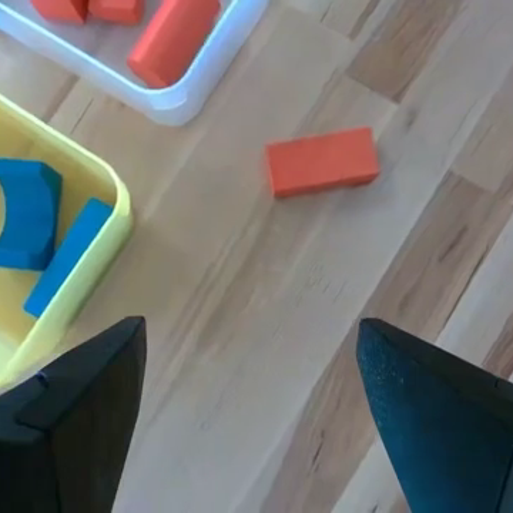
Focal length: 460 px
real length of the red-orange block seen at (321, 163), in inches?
2.4 inches.
